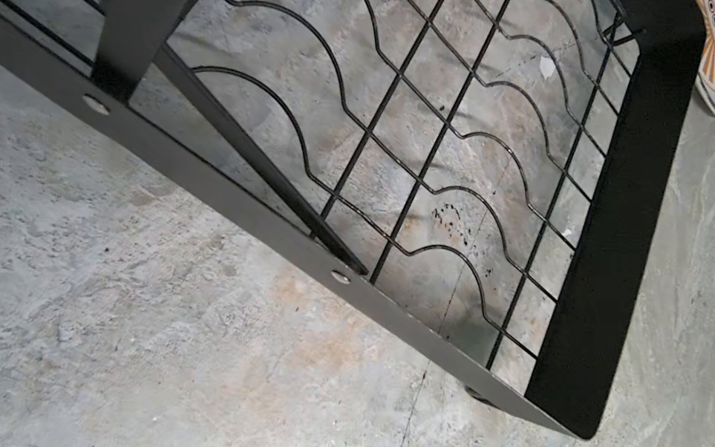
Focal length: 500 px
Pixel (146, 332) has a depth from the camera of 0.217 metres.
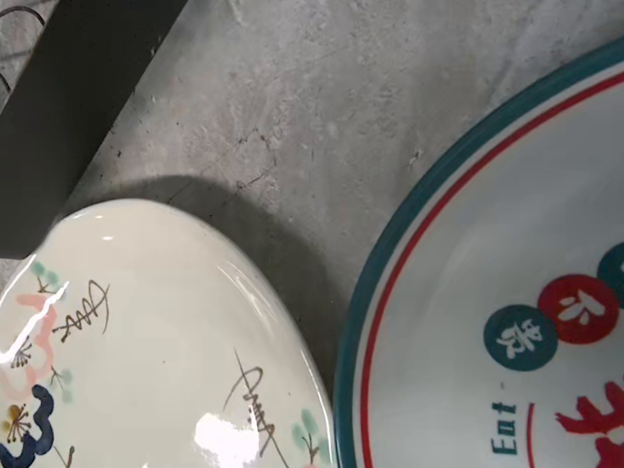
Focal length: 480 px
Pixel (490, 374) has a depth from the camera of 0.167 metres.
